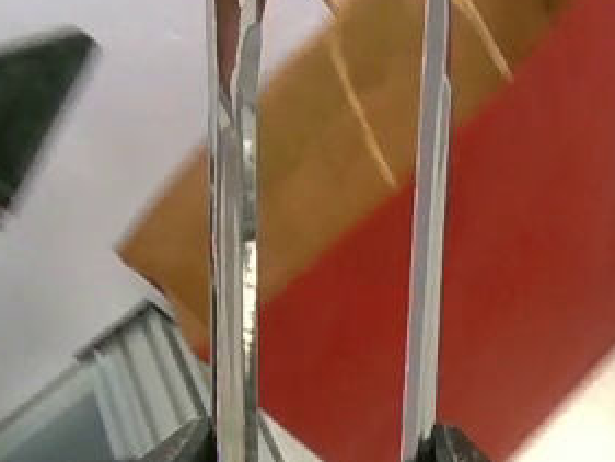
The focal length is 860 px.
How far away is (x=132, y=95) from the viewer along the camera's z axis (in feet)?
2.44

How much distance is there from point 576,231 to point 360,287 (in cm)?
15.4

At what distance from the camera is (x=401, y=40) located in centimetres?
53.9

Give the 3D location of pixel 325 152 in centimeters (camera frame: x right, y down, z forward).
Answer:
(1.1, -4.7, 53.4)

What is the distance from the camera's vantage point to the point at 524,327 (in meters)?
0.50

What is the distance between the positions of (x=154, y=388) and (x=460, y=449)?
712mm

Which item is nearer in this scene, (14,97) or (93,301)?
(14,97)

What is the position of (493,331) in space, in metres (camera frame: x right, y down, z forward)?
(0.107, 0.058, 0.485)

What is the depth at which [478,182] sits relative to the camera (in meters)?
0.43

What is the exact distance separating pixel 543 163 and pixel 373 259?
0.11 meters

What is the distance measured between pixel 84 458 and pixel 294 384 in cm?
44.5

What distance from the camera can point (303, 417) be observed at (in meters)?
0.44

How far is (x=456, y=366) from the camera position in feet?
1.58

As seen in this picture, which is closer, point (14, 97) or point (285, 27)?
point (14, 97)

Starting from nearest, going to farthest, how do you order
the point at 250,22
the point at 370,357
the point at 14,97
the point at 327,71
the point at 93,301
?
the point at 250,22 → the point at 14,97 → the point at 370,357 → the point at 327,71 → the point at 93,301

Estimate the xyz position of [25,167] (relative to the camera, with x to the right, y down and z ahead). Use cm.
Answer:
(-12.3, -2.7, 38.8)

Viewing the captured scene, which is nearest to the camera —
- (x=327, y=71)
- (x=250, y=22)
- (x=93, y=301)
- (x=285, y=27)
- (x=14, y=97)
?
(x=250, y=22)

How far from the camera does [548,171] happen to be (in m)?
0.45

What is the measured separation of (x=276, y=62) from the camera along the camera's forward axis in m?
0.77

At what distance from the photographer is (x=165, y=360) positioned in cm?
82.3

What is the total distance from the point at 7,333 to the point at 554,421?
52.3 centimetres

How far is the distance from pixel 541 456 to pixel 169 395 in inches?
14.49
